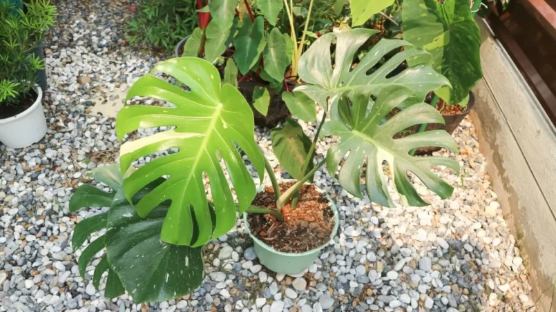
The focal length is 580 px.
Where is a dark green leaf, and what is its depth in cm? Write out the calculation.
Location: (386, 148)
Endpoints: (325, 124), (458, 171)
Apparent size = sqrt((458 - 325)^2 + (171 - 124)^2) = 141 px
Actual size: about 24.9 cm
Depth = focal length * actual size / apparent size = 580 * 24.9 / 141 = 102.4 cm
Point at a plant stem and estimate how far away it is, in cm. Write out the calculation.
Location: (309, 159)
Endpoints: (291, 210), (324, 112)
Apparent size = sqrt((324 - 291)^2 + (210 - 112)^2) = 103 px
Actual size: about 22.5 cm
Depth = focal length * actual size / apparent size = 580 * 22.5 / 103 = 126.7 cm
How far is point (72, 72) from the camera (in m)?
1.923
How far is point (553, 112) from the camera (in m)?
1.485
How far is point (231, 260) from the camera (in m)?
1.452
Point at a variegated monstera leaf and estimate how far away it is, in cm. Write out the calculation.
Location: (196, 154)
Endpoints: (181, 57), (202, 244)
Apparent size = sqrt((202 - 181)^2 + (244 - 57)^2) = 188 px
Actual size: about 32.8 cm
Depth = focal length * actual size / apparent size = 580 * 32.8 / 188 = 101.2 cm
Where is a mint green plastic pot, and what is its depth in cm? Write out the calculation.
Location: (288, 258)
Endpoints: (259, 259), (335, 235)
Apparent size = sqrt((335 - 259)^2 + (259 - 235)^2) = 80 px
Actual size: about 18.5 cm
Depth = focal length * actual size / apparent size = 580 * 18.5 / 80 = 134.1 cm
